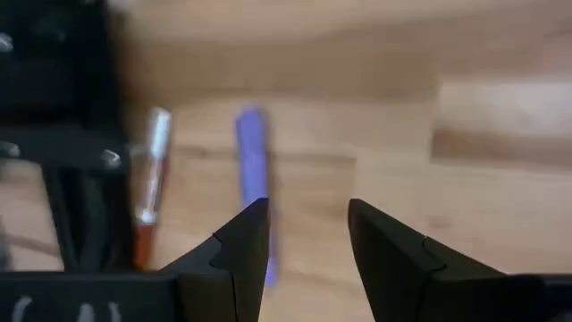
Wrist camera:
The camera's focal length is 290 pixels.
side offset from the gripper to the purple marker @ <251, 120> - Left by 0.032 metres
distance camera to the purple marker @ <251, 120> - 0.171 metres
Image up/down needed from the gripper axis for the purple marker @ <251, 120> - Up
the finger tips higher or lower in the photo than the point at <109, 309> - Higher
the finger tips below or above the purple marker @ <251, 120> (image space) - Below
